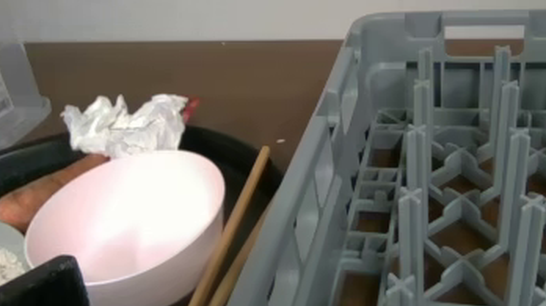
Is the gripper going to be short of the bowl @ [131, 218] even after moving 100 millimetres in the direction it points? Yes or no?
Yes.

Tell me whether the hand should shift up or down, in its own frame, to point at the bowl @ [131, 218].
Down.

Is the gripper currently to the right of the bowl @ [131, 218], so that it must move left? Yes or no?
Yes.

